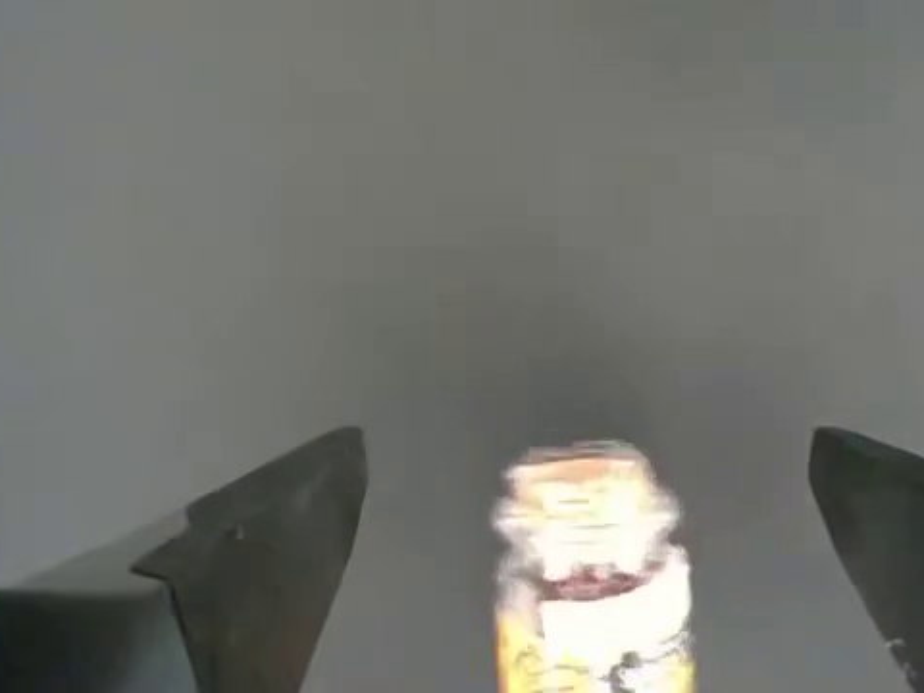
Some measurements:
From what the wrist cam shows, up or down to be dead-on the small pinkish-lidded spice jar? down
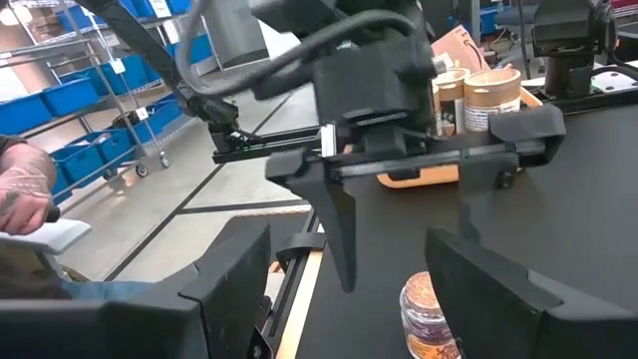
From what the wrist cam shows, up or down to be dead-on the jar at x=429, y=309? down
